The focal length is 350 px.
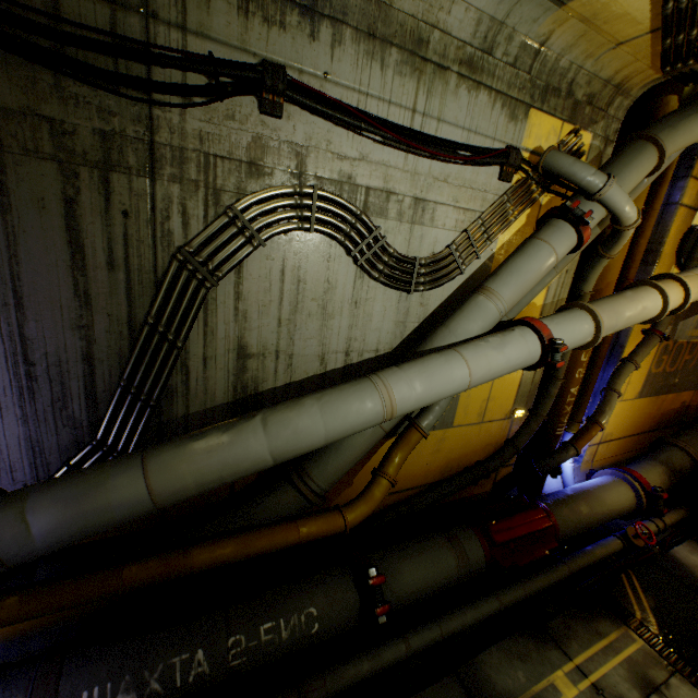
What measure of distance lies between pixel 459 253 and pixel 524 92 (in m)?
2.02

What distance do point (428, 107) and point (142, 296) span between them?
3.51 meters

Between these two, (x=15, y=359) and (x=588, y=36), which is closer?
(x=15, y=359)

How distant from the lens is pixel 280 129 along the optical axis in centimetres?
322

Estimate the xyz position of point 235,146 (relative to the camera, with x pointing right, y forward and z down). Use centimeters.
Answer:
(-102, 312, -181)

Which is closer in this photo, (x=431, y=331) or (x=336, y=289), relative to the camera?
(x=336, y=289)

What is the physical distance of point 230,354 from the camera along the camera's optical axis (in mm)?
3703

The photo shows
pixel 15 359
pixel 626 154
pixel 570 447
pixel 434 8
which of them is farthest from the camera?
pixel 570 447

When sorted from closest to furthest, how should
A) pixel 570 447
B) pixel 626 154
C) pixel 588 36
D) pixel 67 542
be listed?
pixel 67 542, pixel 588 36, pixel 626 154, pixel 570 447

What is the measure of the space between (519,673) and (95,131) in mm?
6967

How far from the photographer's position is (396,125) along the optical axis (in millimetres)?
3576

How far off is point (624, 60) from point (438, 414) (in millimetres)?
4925

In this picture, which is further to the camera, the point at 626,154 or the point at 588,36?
the point at 626,154

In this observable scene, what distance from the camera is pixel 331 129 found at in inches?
134

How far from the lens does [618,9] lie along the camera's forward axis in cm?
351

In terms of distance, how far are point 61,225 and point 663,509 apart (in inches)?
391

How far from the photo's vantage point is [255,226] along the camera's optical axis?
10.9 feet

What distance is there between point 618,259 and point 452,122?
3.81 m

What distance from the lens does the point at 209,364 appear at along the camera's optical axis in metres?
3.64

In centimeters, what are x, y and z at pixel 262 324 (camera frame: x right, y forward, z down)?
(-93, 374, -26)

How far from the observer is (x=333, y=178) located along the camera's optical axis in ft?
11.7

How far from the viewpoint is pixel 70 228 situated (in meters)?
2.81

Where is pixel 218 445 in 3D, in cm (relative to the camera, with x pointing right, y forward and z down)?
(-102, 274, 76)
